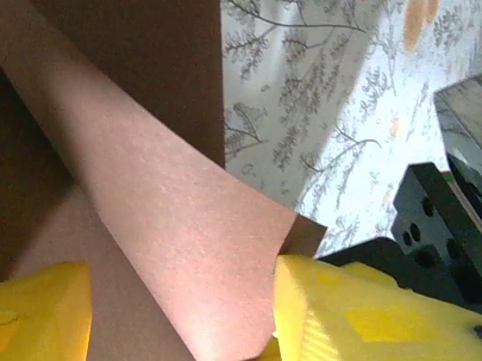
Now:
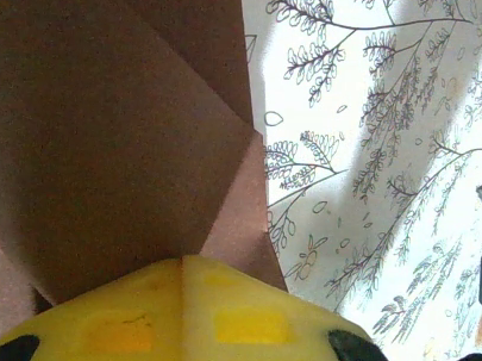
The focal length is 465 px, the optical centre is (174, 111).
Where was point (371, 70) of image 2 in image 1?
[288, 60]
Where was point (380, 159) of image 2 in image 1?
[294, 135]
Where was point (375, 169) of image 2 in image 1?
[290, 144]
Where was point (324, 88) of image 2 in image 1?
[252, 69]
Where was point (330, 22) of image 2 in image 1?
[257, 16]
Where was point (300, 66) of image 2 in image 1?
[234, 48]
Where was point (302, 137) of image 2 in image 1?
[235, 107]
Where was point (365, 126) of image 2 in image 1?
[283, 106]
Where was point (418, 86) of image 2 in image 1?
[324, 78]
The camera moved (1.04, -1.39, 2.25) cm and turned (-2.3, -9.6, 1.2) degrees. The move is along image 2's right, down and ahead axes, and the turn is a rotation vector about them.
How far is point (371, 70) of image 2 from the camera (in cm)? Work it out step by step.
In image 1: (288, 60)
Lens distortion: small
With the camera's turn undone = (288, 60) rotated by (2.3, 9.6, -1.2) degrees = (374, 34)
Shift in y = 34 - 70 = -36 px
Pixels from centre = 34 - 111 = -77 px
Depth = (focal length · move down - pixels from centre · move ahead) / shift = (465 · (-1.39) - (-77) · 2.25) / (-36) = (-646.35 - (-173.25)) / (-36) = -473.1 / (-36) = 13.1 cm
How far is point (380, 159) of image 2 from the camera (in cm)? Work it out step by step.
In image 1: (294, 135)
Lens distortion: small
With the camera's turn undone = (294, 135) rotated by (2.3, 9.6, -1.2) degrees = (382, 114)
Shift in y = 114 - 159 = -45 px
Pixels from centre = 114 - 111 = 3 px
Depth = (focal length · move down - pixels from centre · move ahead) / shift = (465 · (-1.39) - 3 · 2.25) / (-45) = (-646.35 - 6.75) / (-45) = -653.1 / (-45) = 14.5 cm
